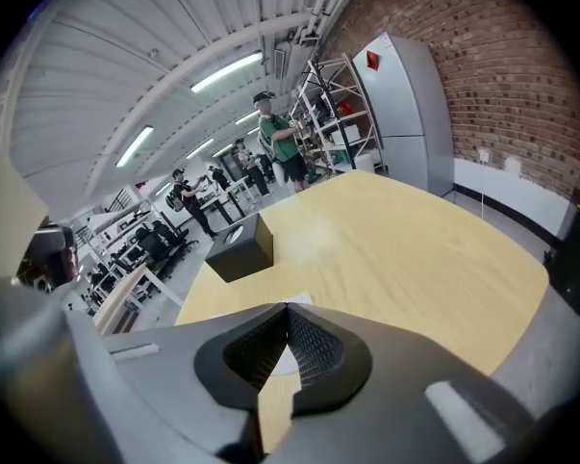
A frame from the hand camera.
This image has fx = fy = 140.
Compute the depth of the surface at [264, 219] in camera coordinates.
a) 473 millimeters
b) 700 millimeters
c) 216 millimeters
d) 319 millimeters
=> a
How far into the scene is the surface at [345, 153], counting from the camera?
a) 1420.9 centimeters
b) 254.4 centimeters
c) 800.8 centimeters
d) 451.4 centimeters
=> b
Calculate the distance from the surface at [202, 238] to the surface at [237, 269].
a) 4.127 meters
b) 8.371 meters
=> a
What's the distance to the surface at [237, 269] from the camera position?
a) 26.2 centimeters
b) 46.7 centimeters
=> a
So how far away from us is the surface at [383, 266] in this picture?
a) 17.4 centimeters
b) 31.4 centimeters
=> a
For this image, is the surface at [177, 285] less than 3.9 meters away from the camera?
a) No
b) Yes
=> b
